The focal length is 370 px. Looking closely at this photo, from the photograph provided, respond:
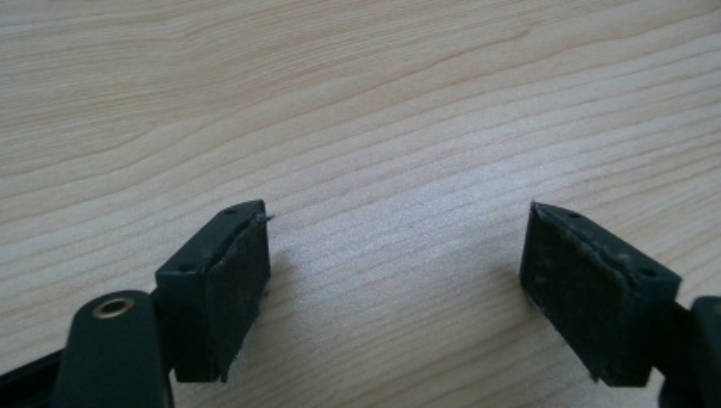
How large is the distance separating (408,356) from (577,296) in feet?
0.15

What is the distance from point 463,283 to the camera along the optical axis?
0.11 metres

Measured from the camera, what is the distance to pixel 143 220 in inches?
4.45

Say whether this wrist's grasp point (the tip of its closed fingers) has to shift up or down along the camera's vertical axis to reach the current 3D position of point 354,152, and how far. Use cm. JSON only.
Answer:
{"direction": "up", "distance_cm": 2.4}

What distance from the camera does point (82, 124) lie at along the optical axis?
130mm

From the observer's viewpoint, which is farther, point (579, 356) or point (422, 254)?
point (422, 254)

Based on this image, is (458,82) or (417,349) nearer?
(417,349)

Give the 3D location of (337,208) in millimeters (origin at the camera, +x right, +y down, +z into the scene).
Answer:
(-7, 2, 117)

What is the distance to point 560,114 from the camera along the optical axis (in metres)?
0.14

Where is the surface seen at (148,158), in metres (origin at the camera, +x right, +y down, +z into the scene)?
(-0.071, -0.015, 0.124)

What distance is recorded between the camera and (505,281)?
0.352 feet

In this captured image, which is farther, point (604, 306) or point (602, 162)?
point (602, 162)

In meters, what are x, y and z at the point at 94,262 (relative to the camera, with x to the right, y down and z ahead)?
(-0.077, 0.017, 0.106)

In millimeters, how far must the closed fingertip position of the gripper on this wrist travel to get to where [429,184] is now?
20

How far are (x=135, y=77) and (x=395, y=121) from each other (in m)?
0.10

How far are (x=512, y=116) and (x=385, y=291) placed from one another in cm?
8.2

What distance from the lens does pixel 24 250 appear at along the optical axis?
0.351ft

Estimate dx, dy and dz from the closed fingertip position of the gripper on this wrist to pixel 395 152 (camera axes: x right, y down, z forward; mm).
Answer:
(2, -24, 15)

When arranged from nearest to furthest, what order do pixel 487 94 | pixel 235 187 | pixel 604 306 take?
pixel 604 306, pixel 235 187, pixel 487 94

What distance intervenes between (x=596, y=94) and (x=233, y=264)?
0.15 meters

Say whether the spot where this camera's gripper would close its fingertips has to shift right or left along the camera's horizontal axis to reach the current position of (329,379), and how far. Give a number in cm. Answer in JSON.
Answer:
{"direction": "left", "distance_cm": 1.8}

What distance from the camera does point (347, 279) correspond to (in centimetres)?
10.7

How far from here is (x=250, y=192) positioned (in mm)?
119

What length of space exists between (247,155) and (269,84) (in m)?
0.03

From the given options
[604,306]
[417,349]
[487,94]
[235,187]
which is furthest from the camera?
[487,94]

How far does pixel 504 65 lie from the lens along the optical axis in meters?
0.15
